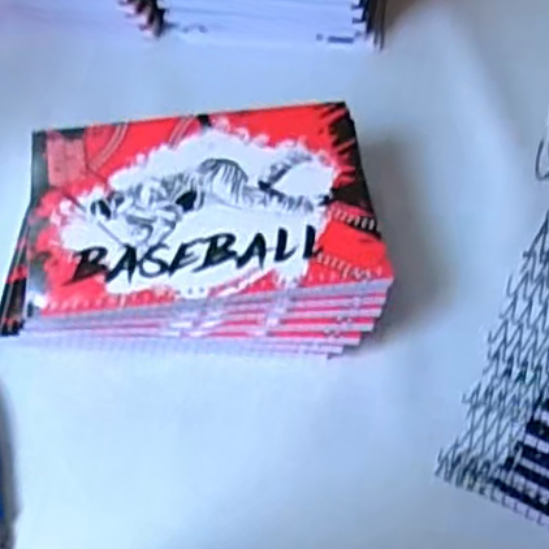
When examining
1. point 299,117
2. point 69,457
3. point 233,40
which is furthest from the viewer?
point 233,40

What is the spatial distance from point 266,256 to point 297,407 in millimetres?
85

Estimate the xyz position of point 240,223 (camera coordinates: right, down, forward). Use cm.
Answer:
(-2.1, -2.8, 48.2)

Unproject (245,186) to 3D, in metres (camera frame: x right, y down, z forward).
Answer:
(-0.018, -0.050, 0.500)

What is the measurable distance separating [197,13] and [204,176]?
0.20 meters

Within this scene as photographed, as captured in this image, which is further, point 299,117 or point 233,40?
point 233,40

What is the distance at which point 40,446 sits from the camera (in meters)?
0.44

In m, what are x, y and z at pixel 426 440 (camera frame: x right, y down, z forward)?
(0.081, 0.090, 0.440)

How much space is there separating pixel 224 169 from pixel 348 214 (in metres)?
0.08

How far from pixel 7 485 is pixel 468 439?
240 mm

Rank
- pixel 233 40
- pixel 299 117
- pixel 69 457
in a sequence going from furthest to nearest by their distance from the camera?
pixel 233 40 > pixel 299 117 > pixel 69 457

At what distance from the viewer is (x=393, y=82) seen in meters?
0.63

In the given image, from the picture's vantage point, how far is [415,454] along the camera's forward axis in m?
0.43

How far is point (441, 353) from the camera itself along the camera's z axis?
47.5 cm

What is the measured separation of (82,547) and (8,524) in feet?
0.14

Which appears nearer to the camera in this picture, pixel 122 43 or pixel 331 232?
pixel 331 232

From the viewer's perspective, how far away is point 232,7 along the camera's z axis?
647 mm

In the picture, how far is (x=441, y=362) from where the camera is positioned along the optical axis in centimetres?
47.1

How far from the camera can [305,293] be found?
45.4 cm

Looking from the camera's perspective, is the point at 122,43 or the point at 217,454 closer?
the point at 217,454

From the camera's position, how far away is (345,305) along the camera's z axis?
0.46m

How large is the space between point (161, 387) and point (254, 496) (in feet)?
0.28

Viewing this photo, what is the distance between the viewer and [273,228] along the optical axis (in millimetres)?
479
